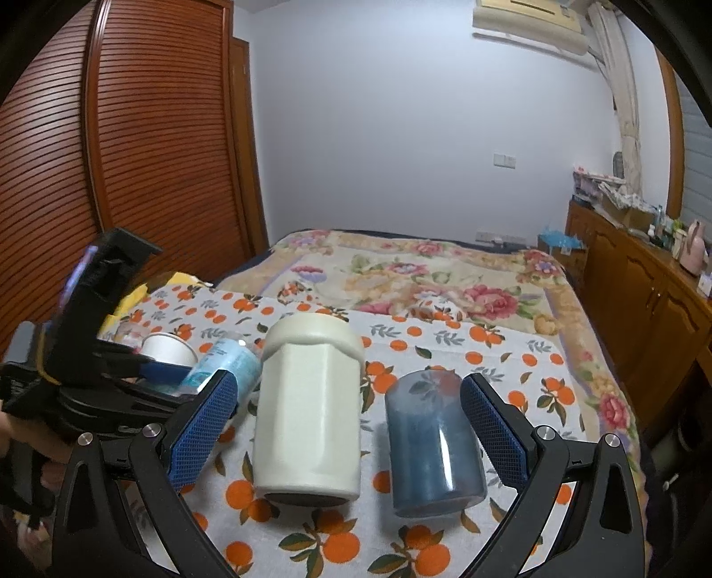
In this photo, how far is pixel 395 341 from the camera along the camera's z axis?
31.7cm

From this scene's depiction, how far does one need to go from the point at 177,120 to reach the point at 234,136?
339 millimetres

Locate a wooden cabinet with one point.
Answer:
(645, 303)

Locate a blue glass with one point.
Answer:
[429,439]

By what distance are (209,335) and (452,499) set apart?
33.6 cm

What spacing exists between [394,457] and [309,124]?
2247 mm

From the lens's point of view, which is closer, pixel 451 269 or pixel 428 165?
pixel 451 269

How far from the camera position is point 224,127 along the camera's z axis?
39.07 inches

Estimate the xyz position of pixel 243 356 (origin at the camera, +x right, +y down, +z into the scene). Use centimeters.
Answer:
(-9.3, 5.5, 22.6)

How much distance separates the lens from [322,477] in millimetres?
125

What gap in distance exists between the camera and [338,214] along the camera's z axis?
218.9 cm

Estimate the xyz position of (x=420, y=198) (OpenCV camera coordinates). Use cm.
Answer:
(54.2, -72.8, 192.5)

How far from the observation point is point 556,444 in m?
0.055

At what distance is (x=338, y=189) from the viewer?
2073 millimetres

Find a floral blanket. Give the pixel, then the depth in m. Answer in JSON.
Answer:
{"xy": [423, 276], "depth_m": 1.007}

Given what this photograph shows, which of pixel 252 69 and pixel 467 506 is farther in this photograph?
pixel 252 69

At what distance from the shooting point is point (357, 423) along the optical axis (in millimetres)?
163

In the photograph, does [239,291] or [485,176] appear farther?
[485,176]

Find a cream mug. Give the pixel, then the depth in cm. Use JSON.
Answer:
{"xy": [309, 405], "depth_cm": 15.9}

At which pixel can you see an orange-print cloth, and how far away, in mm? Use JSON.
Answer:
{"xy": [511, 355], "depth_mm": 278}

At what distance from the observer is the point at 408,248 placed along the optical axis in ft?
4.091

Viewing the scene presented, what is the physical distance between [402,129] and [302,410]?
2030mm
